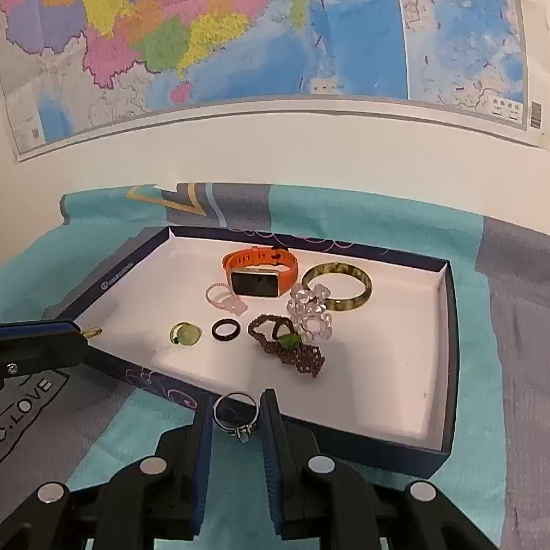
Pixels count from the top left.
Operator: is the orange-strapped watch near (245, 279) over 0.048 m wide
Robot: yep
